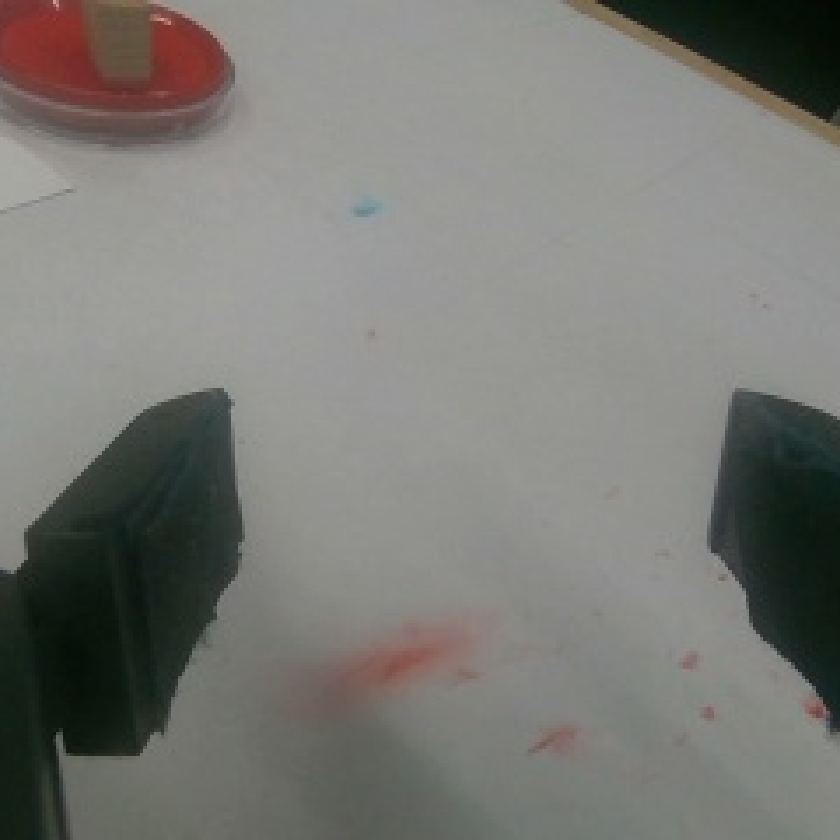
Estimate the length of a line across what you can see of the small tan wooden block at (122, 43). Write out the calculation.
True size ~ 1.6 cm
Edge pixels: (89, 43), (148, 43)
Size in pixels = 148 - 89 = 59 px
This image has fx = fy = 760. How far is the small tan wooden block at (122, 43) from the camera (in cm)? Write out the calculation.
Depth = focal length * true size / size in pixels = 760 * 1.6 / 59 = 20.6 cm
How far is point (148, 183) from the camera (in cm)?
22.5
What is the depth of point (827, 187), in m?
0.352
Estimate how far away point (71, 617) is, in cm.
6.7
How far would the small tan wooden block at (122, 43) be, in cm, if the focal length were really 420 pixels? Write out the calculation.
Depth = focal length * true size / size in pixels = 420 * 1.6 / 59 = 11.4 cm
